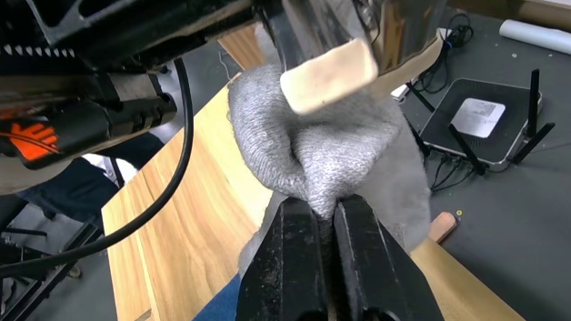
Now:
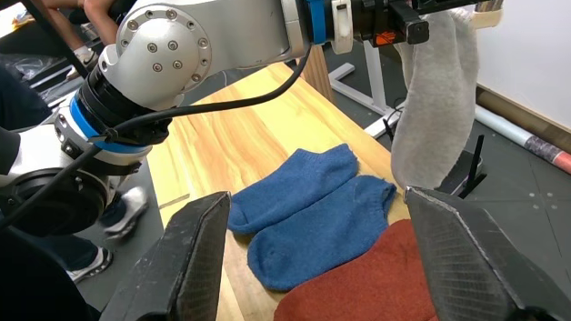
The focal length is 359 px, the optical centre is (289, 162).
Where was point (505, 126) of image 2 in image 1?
[563, 41]
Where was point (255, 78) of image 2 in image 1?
[213, 106]
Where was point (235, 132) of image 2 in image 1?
[196, 198]
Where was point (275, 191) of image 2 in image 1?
hidden
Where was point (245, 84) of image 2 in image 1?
[204, 117]
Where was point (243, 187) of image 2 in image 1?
[208, 296]
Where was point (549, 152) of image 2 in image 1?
out of view
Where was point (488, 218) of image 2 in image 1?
on the gripper
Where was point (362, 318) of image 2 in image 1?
out of view
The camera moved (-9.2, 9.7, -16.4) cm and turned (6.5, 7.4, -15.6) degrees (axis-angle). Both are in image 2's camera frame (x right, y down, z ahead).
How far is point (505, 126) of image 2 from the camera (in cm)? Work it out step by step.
Same point in image 1: (563, 41)
Lens distortion: small
Without the rotation = (563, 41) rotated by (-6.5, -7.4, 15.6) degrees = (506, 156)
Parallax in y = 156 - 126 = 30 px
Pixels from centre = 156 - 162 = -6 px
Depth = (focal length × move down - pixels from centre × move ahead) / parallax = (359 × 9.7 - (-6) × (-16.4)) / 30 = (3482.3 - 98.4) / 30 = 3383.9 / 30 = 112.8 cm
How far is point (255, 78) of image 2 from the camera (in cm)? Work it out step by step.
Same point in image 1: (213, 106)
Lens distortion: small
Without the rotation = (213, 106) rotated by (-6.5, -7.4, 15.6) degrees = (178, 121)
Parallax in x = 178 - 255 = -77 px
Pixels from centre = 178 - 289 = -111 px
Depth = (focal length × move right - pixels from centre × move ahead) / parallax = (359 × (-9.2) - (-111) × (-16.4)) / (-77) = (-3302.8 - 1820.4) / (-77) = -5123.2 / (-77) = 66.5 cm
